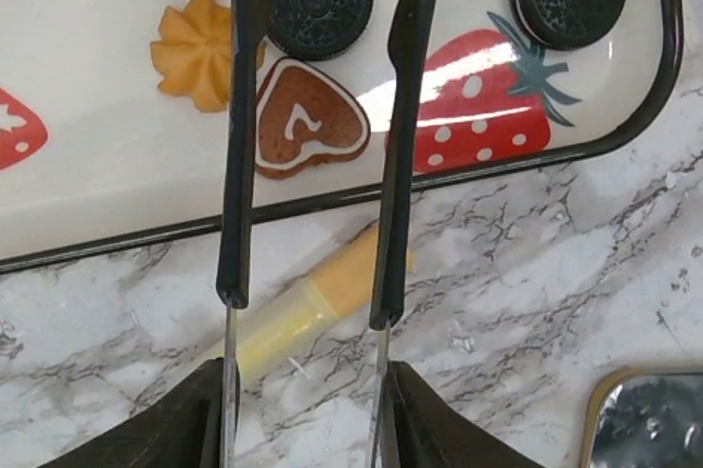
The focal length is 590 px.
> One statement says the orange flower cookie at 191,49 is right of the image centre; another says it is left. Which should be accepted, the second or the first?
The second
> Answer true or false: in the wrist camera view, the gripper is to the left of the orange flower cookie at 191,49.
False
